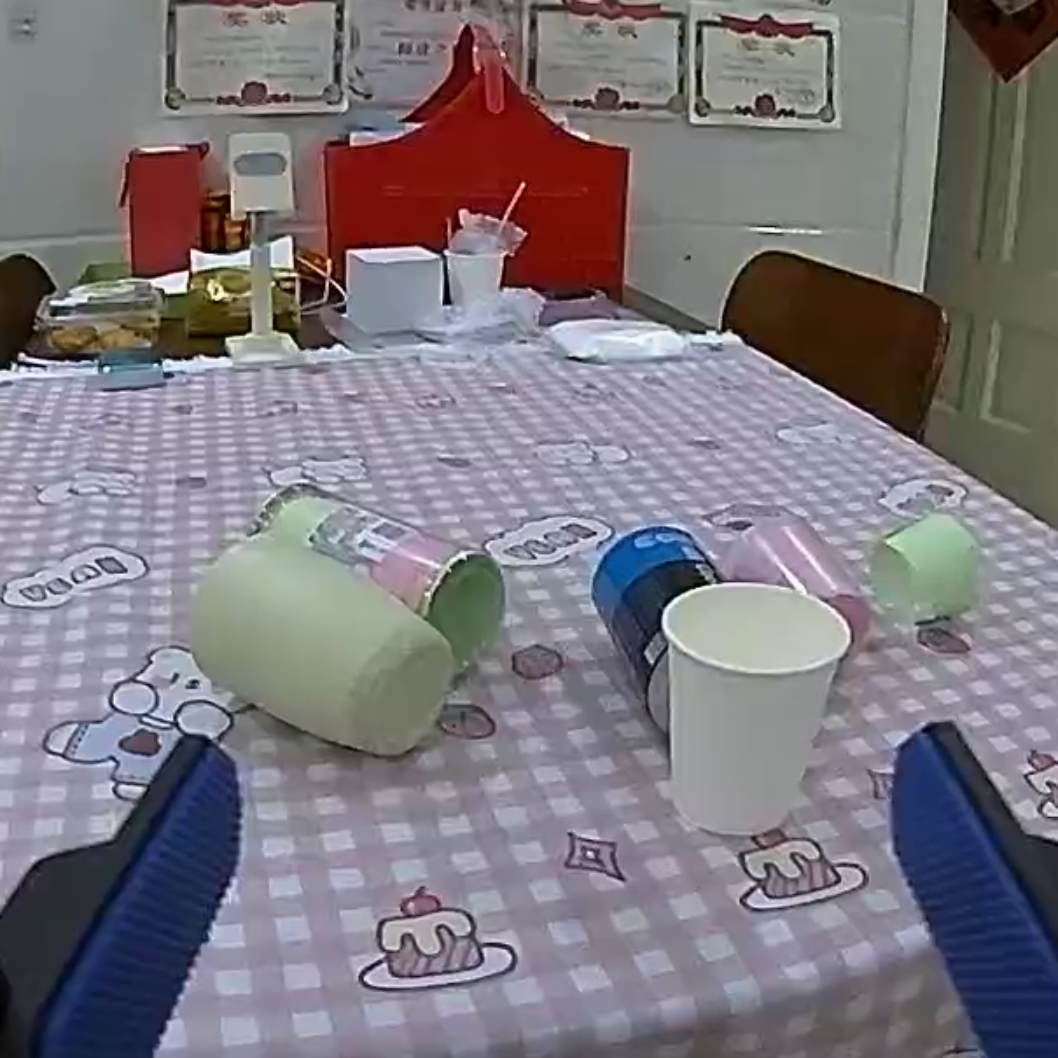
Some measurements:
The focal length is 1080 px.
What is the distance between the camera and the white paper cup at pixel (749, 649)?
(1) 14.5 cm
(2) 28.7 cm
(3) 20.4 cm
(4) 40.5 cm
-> 4
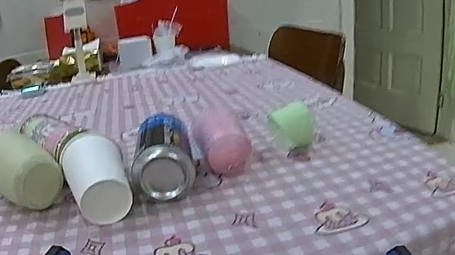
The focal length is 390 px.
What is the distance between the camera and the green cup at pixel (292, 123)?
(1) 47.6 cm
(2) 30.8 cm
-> 1
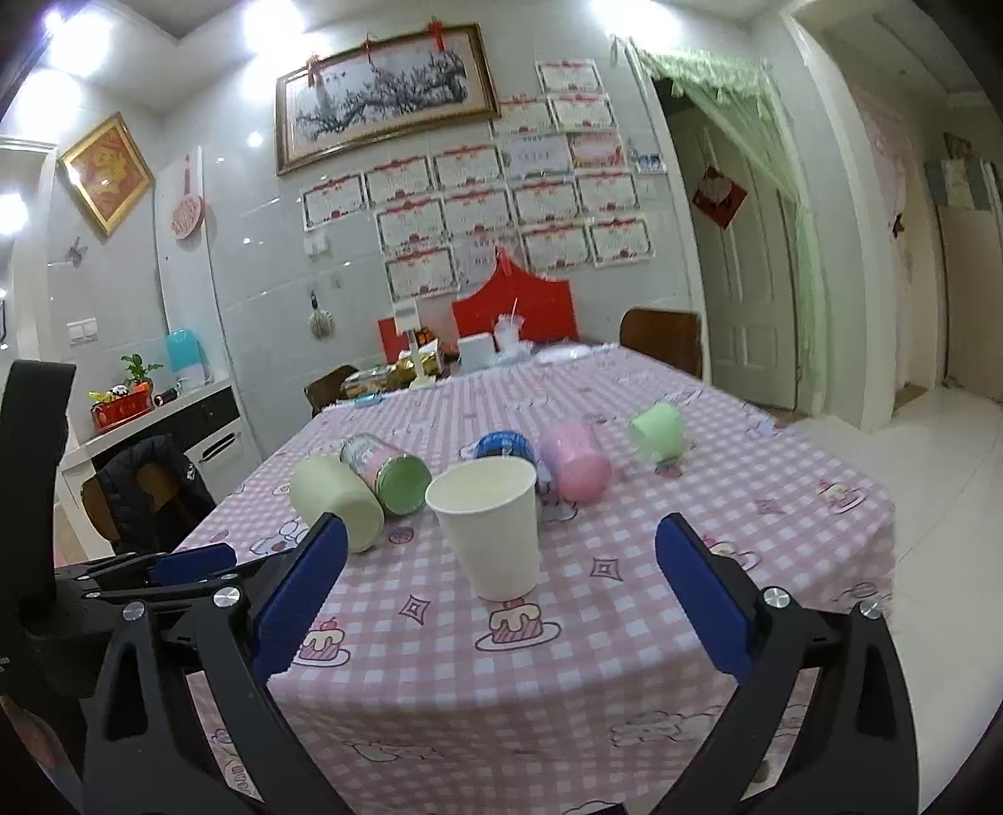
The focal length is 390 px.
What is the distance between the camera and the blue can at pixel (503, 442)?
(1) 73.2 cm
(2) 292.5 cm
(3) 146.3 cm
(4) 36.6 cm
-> 4
